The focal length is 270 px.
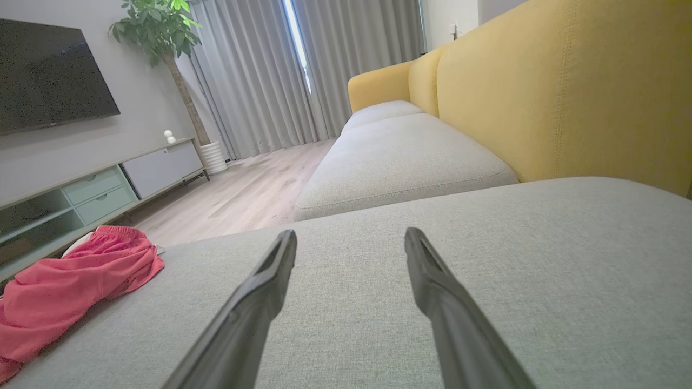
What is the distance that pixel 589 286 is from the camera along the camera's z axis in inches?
8.60

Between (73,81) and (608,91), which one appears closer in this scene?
(608,91)

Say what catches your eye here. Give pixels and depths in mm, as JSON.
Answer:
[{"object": "TV cabinet", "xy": [97, 189], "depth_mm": 1819}, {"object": "garment", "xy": [70, 287], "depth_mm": 330}]

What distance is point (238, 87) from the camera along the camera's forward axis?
354.7cm

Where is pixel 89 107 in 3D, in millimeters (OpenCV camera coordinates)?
(-2086, -885, 2068)

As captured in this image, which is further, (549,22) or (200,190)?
(200,190)

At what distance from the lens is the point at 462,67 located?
3.161 ft

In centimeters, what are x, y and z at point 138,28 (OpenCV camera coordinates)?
(-202.3, -182.1, 247.2)

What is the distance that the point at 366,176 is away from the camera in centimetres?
68.7

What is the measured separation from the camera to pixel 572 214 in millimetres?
315

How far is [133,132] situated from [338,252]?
3.12 m

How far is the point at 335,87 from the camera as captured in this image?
343.3cm

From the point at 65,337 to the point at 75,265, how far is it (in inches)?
3.70

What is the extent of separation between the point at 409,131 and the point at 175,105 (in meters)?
3.25

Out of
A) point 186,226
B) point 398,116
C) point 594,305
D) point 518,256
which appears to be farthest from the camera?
point 186,226

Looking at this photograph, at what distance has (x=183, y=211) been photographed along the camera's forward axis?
2.15 m

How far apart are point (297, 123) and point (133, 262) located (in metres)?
3.56

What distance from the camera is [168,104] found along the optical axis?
3.01 meters
